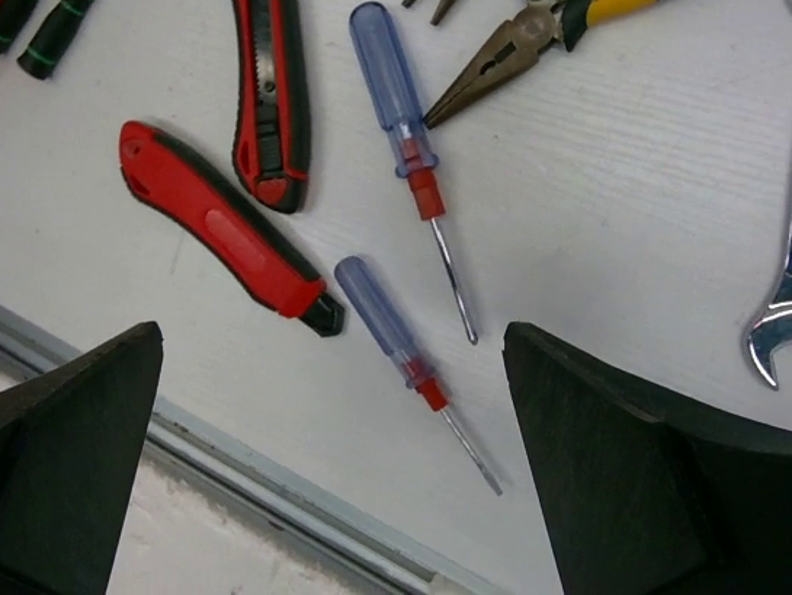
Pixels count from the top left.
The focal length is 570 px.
If detections are sorted by top-left-origin y in descending order, which comes first, the small blue screwdriver at x=397, y=333 or the longer blue screwdriver at x=406, y=144?

the small blue screwdriver

Treating the picture as a map oriented with south at the top, which is further south: the small blue screwdriver at x=397, y=333 or the longer blue screwdriver at x=406, y=144?

the longer blue screwdriver

